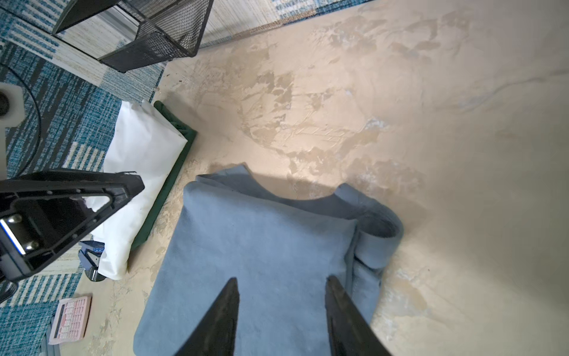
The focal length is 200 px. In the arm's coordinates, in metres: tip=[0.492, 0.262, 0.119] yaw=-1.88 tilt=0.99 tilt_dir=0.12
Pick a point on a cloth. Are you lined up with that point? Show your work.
Cloth: pixel (259, 238)
Where the gripper would land if lowered vertically: (340, 278)
Error right in the picture: about -0.062 m
Error up in the picture: about 0.033 m
Picture right, in the arm's axes = (cos(yaw), sin(yaw)) = (cos(-1.88), sin(-1.88)) = (-0.304, -0.953)
Picture up, in the arm's axes = (-sin(yaw), cos(yaw)) = (0.953, -0.304)
Move = error right * picture right + error up * picture up = -0.062 * (-0.304, -0.953) + 0.033 * (0.953, -0.304) = (0.050, 0.049) m
Target = tip + move = (0.492, 0.262) + (0.050, 0.049) = (0.542, 0.311) m
Distance to move = sqrt(0.050^2 + 0.049^2) = 0.070 m
Lined up (within 0.02 m)? 0.070 >= 0.02, so no
